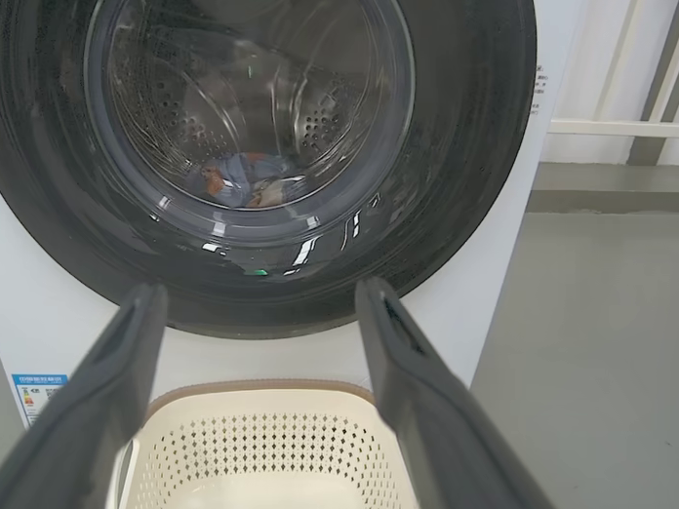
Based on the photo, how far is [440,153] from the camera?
0.435 meters

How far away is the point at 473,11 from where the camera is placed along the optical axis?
0.371 metres

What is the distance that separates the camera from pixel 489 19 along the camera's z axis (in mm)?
373

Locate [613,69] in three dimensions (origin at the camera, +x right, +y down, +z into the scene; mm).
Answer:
(761, -519, 1388)

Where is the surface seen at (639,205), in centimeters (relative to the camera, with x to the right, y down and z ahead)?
(84.0, -14.3, 145.0)

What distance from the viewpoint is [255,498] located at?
578mm

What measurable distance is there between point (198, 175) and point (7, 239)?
0.650 ft

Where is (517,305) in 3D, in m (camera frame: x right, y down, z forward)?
(0.339, 0.097, 0.992)

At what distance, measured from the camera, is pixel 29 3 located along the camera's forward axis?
322 millimetres

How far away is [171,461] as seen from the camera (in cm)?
54.3

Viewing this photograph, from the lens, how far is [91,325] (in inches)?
19.54

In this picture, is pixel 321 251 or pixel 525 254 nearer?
pixel 321 251

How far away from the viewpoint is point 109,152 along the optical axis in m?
0.424

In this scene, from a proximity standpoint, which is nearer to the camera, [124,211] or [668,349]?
[124,211]

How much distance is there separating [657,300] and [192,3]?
1.065 metres

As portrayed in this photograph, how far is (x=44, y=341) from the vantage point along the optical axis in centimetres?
50.0

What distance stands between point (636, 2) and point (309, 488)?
1.442 m

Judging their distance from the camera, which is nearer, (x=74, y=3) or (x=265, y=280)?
(x=74, y=3)

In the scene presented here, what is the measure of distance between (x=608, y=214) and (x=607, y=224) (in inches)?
3.75

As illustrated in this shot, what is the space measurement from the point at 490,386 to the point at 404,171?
1.549 feet

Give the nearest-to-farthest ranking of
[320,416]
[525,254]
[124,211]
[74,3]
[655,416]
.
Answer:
[74,3] → [124,211] → [320,416] → [655,416] → [525,254]

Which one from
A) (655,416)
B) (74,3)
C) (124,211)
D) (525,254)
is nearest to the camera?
(74,3)

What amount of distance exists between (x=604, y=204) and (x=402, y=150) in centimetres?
120.0
